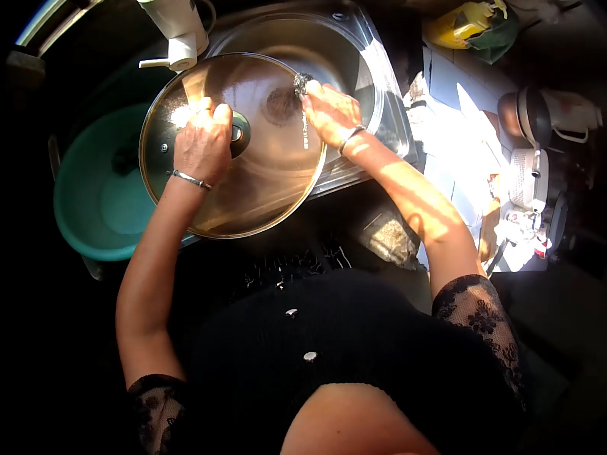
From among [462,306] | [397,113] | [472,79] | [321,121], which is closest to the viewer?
[462,306]

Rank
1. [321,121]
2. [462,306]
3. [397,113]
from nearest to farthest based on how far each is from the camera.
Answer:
[462,306]
[321,121]
[397,113]

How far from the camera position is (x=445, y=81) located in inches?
16.84

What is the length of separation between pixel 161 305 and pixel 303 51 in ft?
1.86

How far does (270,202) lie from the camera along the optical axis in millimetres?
380

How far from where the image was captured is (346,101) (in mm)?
307

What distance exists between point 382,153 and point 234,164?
24.2 centimetres

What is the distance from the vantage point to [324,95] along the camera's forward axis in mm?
300

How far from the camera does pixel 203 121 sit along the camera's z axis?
0.806 ft

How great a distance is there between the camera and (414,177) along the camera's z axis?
0.29 meters

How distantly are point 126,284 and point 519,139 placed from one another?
102.0cm

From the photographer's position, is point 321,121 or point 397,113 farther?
point 397,113

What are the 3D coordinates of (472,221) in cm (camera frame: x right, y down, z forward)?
(51.3, -2.5, 57.4)

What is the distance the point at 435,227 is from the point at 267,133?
404 millimetres

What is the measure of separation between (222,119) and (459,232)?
33.0cm

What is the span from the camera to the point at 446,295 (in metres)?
0.21

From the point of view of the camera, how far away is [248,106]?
0.46 m

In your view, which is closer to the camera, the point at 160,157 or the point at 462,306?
the point at 462,306

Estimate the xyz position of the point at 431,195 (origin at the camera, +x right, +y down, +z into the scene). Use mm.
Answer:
(173, -45, 281)

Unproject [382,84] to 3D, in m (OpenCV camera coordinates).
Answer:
(0.148, -0.281, 0.374)

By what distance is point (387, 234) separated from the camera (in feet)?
2.04

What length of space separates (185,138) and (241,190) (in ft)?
0.48

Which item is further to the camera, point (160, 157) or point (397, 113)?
point (397, 113)
